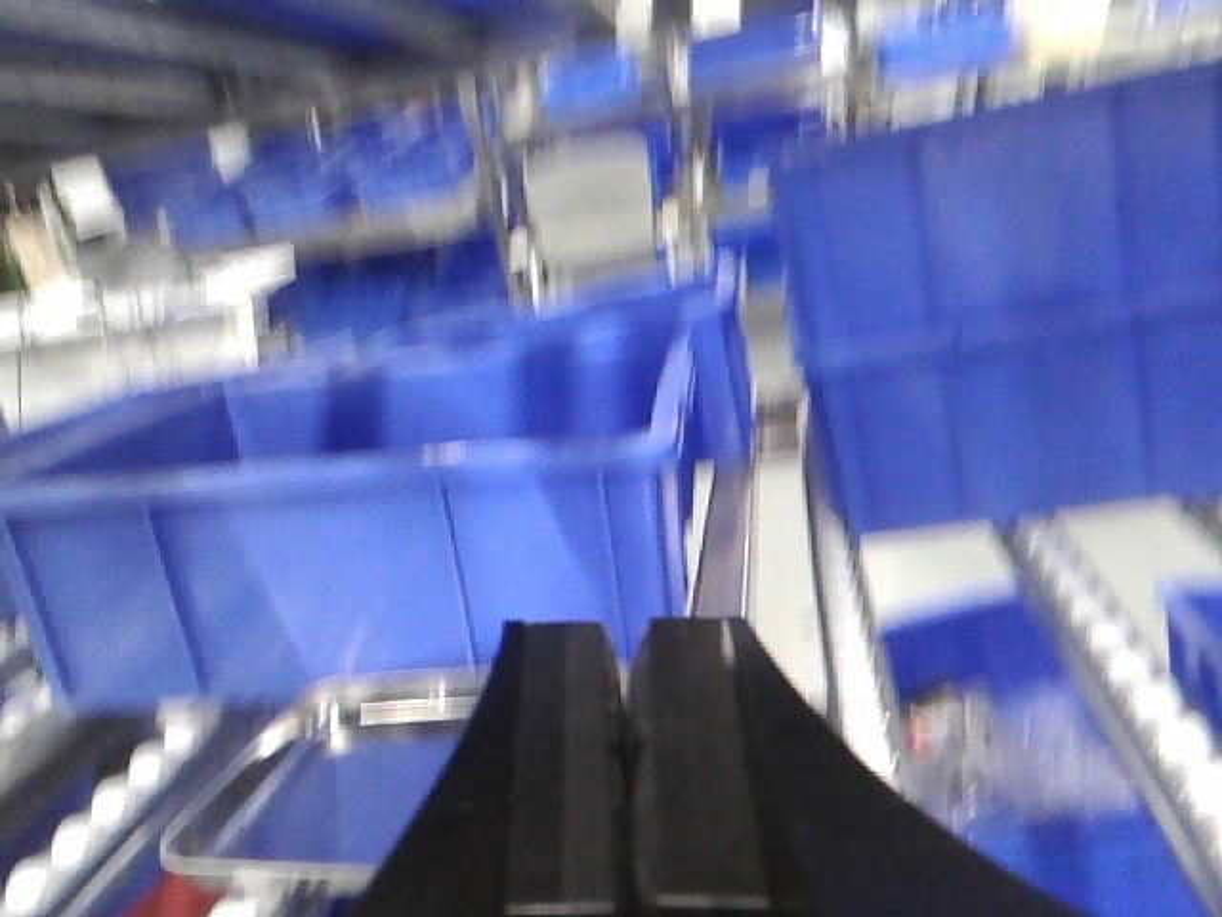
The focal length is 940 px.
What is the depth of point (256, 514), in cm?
60.7
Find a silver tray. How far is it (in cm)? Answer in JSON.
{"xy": [319, 797], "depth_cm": 65.4}
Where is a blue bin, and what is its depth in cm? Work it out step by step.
Location: (1003, 272)
Opposite edges: (994, 112), (1048, 508)
Size in the image = √((1048 - 994)² + (508 - 112)²) = 400 px
Physical size ≈ 30.8 cm
Distance = focal length × physical size / size in the image = 940 × 30.8 / 400 = 72.4 cm
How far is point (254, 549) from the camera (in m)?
0.616
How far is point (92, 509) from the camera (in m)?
0.621
